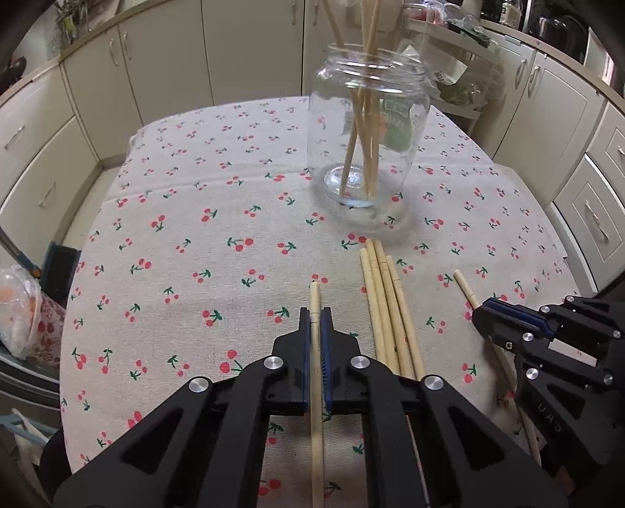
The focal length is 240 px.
The spot at pixel 316,198 — depth? Give it in mm.
The depth is 195 millimetres.
How far back is the spot at pixel 132,226 relative to the spot at pixel 387,84, as seen by the camera? Give it in mm.
Roughly 60 millimetres.
What's the z-distance of the spot at pixel 452,330 from the camera? Give it in mm.
It's 133 millimetres away.
How far is the spot at pixel 324,81 away from the spot at pixel 196,194? Give it in mm.
My estimate is 141 millimetres.
Which of the spot at pixel 210,343 and the spot at pixel 196,194 is at the front, depth-wise?
The spot at pixel 210,343, it seems.
Please tell me the depth of the spot at pixel 324,81 as seen from the camera. Give it in mm.
Maybe 123 millimetres.
In three-dimensional space, how far apart are the spot at pixel 452,330 and the spot at pixel 210,343? Give it in mm.
Best guess: 151 millimetres.
